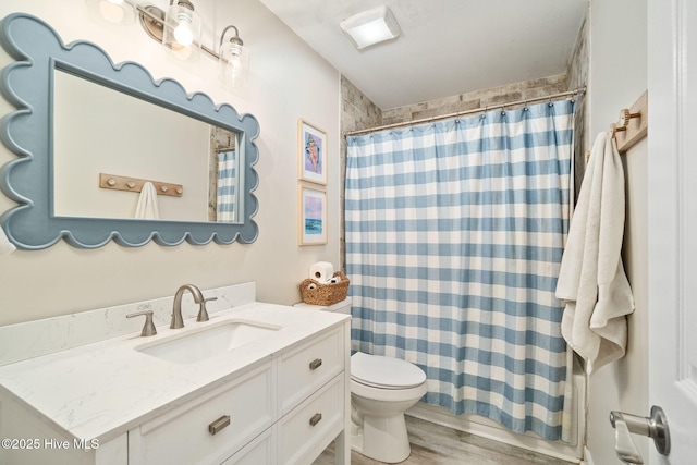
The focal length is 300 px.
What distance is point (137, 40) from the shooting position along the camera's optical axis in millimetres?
1101

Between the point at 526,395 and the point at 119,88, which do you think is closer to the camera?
the point at 119,88

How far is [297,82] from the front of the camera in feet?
6.20

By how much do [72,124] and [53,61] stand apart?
177 millimetres

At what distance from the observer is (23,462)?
0.70 metres

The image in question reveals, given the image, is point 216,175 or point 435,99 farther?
point 435,99

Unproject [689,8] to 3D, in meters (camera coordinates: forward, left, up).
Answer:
(0.41, -0.47, 0.31)

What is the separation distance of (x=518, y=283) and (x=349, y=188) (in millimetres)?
1323

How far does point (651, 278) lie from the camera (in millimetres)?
510

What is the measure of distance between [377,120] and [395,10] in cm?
126

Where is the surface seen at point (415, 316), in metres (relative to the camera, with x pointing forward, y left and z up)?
(2.08, -0.47, -0.59)

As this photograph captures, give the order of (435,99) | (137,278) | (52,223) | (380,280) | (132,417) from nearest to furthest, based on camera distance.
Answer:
(132,417) → (52,223) → (137,278) → (380,280) → (435,99)

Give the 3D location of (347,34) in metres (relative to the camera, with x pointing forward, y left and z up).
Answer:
(1.82, 0.00, 1.21)

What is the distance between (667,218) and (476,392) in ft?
5.84

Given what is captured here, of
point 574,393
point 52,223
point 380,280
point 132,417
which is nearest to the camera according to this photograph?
point 132,417

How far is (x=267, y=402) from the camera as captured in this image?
0.89 metres

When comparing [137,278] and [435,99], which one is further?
[435,99]

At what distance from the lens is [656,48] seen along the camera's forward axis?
1.64ft

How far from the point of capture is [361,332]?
2293 mm

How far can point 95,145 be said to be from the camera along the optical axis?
100 centimetres

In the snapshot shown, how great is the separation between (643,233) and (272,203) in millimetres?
1541

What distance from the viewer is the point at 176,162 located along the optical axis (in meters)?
1.24

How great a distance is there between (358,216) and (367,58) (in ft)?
3.68
